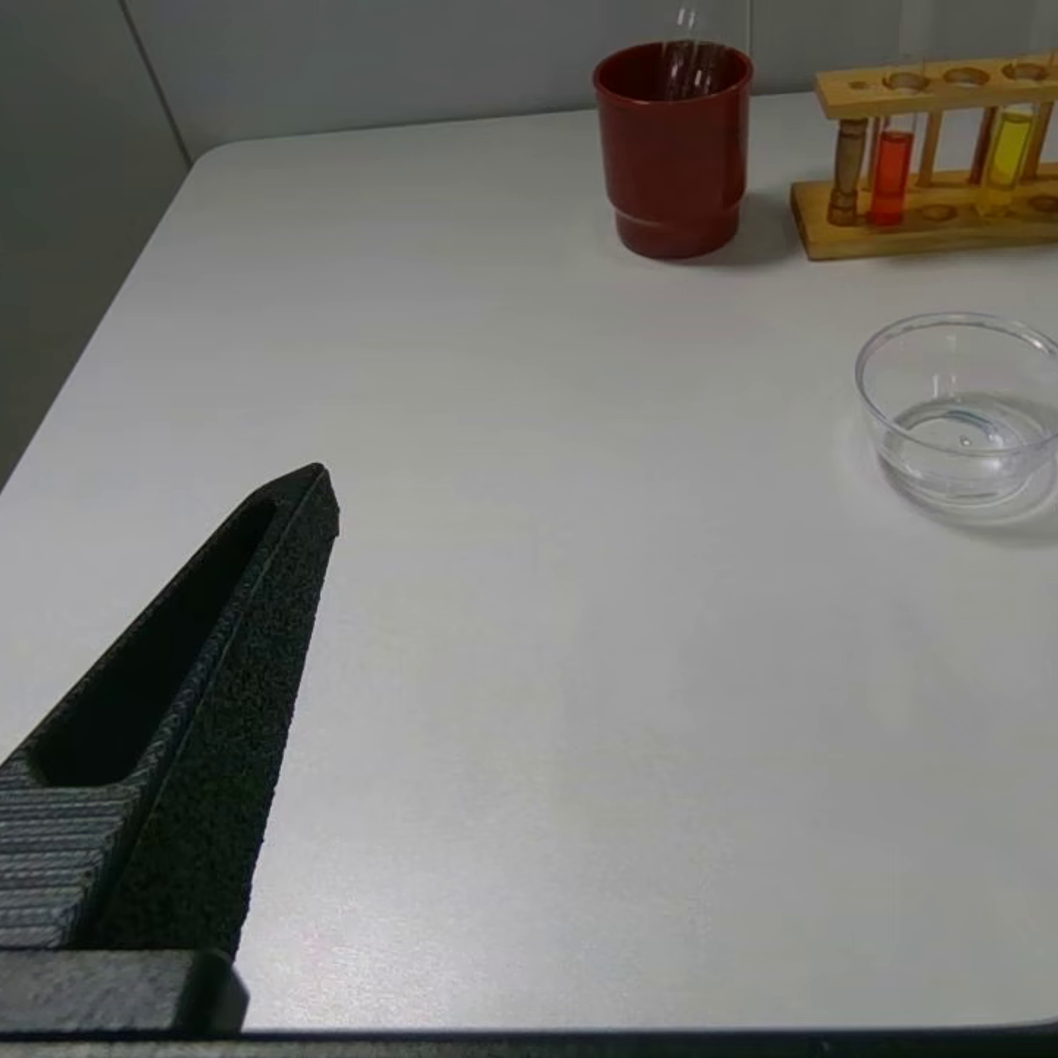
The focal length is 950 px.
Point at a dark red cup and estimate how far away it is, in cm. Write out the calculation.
Pixel: (675, 147)
Edge pixels: (603, 150), (744, 150)
Size in the image = 744 - 603 = 141 px
Real size ≈ 7.2 cm
Distance = focal length * real size / size in the image = 950 * 7.2 / 141 = 48.5 cm
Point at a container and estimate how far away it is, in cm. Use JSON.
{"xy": [974, 409], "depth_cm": 41.4}
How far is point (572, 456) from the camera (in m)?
0.416
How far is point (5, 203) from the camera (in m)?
0.716
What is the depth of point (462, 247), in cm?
53.9
